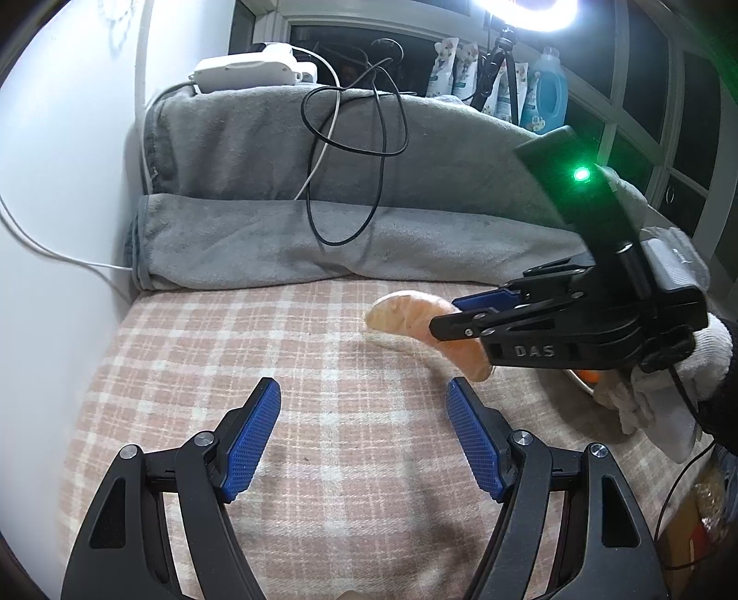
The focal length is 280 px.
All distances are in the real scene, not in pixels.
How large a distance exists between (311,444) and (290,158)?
0.894 feet

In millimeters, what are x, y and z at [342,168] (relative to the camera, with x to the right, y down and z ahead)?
(-23, -151, 284)

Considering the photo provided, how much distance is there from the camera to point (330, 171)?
286mm

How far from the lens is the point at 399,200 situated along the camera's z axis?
0.315 m

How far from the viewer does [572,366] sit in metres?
0.098

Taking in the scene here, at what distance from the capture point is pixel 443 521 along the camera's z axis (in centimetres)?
13.2

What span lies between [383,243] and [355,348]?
0.118m

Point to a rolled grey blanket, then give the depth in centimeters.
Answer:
(261, 243), 27.5 centimeters

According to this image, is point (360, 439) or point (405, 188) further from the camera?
point (405, 188)

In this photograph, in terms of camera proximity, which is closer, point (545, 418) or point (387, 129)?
point (545, 418)

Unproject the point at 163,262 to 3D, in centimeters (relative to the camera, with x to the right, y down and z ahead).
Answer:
(-20.8, -4.6, 24.0)

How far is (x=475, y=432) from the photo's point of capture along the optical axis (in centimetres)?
8.3

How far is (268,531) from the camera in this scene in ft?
0.387

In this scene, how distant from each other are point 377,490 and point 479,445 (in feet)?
0.334

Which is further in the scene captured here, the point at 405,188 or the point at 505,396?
the point at 405,188

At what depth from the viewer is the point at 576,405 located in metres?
0.204

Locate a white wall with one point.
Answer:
(56, 185)

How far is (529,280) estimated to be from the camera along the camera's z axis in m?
0.174

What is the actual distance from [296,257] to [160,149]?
0.212m
